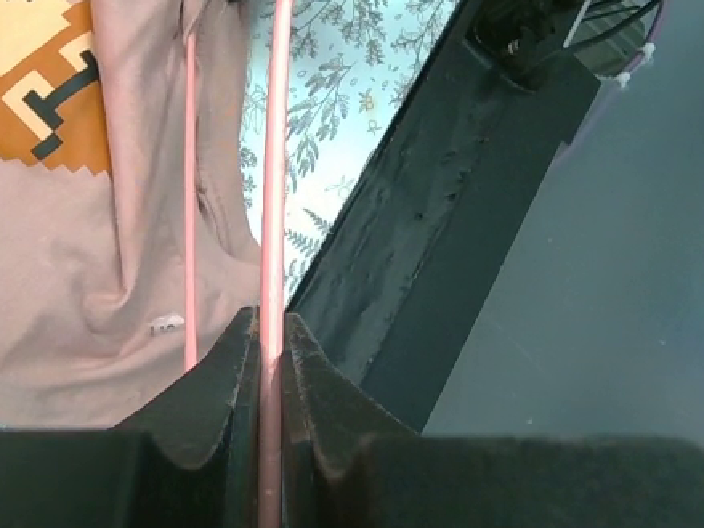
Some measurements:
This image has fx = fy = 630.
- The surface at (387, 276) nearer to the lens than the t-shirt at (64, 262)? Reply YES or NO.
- NO
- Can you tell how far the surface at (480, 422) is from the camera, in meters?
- 0.445 m
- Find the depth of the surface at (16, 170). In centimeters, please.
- 25.9 cm
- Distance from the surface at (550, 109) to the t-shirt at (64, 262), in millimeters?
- 373 mm
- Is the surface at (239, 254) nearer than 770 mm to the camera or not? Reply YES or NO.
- YES
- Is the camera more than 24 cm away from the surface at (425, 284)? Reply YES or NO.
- YES
